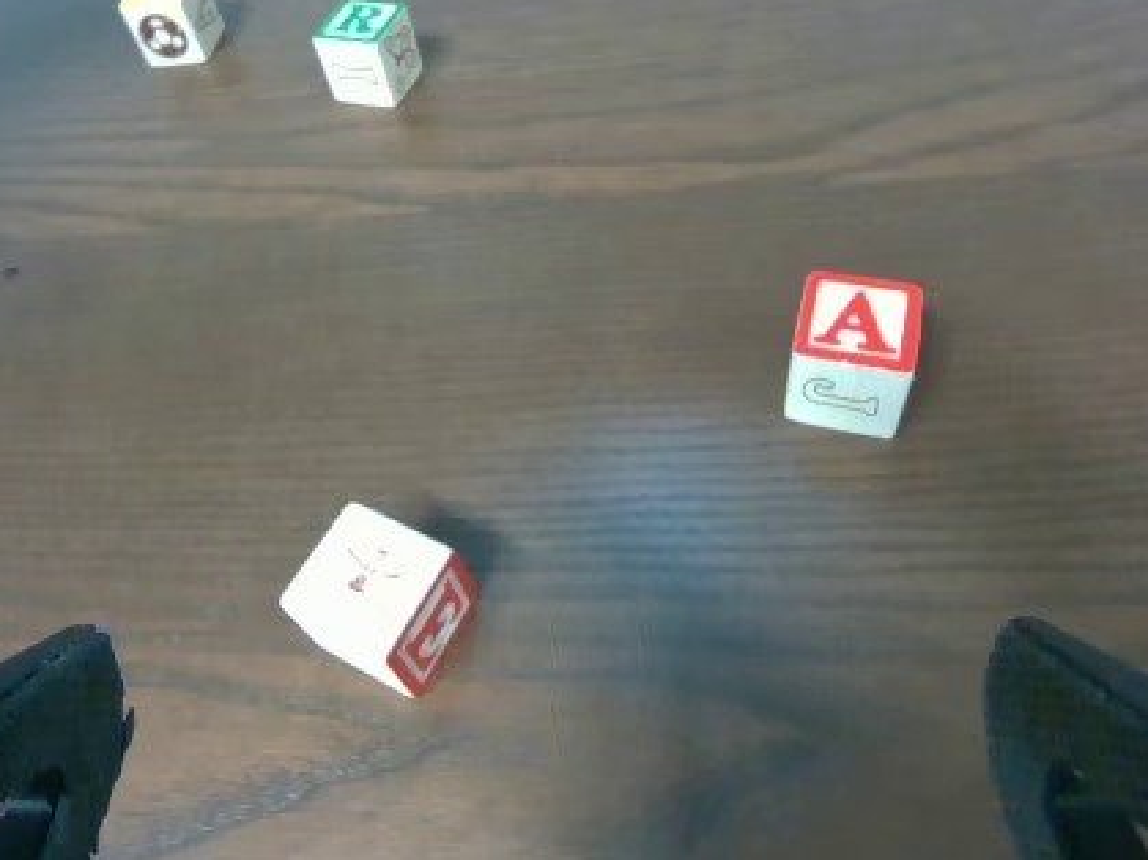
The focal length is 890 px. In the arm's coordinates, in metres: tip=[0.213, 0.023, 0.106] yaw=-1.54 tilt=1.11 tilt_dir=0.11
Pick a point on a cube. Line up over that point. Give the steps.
Cube: pixel (856, 346)
Spot straight below the gripper: below the picture
Gap right in the picture ≈ 0.065 m
Gap up in the picture ≈ 0.112 m
Picture right, in the arm's axes = (cos(yaw), sin(yaw)) = (cos(-1.54), sin(-1.54)) = (0.031, -1.000)
Picture up, in the arm's axes = (-sin(yaw), cos(yaw)) = (1.000, 0.031)
Move = gap right * picture right + gap up * picture up = 0.065 * (0.031, -1.000) + 0.112 * (1.000, 0.031) = (0.114, -0.062) m
Goal = tip + move = (0.213, 0.023) + (0.114, -0.062) = (0.327, -0.039) m
Distance to move = sqrt(0.114^2 + (-0.062)^2) = 0.130 m
Lined up before the move (within 0.02 m)? 0.130 >= 0.02, so no
